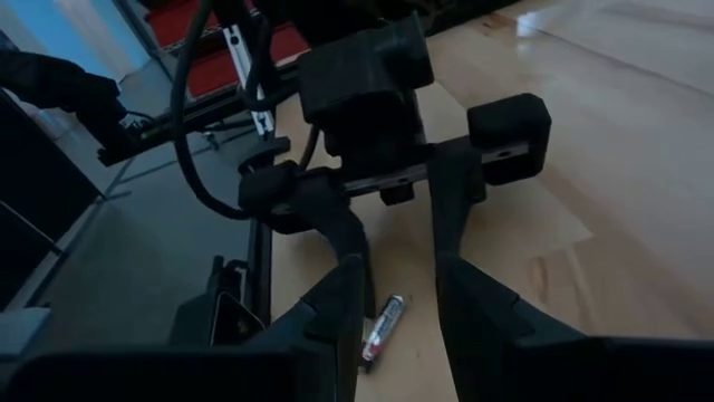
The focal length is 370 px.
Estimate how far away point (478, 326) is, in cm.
7.1
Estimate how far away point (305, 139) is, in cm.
39.7
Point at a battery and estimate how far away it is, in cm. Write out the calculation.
Pixel: (393, 308)
Opposite edges: (363, 364), (400, 296)
Apparent size = √((400 - 363)² + (364 - 296)²) = 77 px
Physical size ≈ 4.1 cm
Distance from the camera = focal length × physical size / apparent size = 370 × 4.1 / 77 = 19.7 cm
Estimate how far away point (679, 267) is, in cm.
17.1
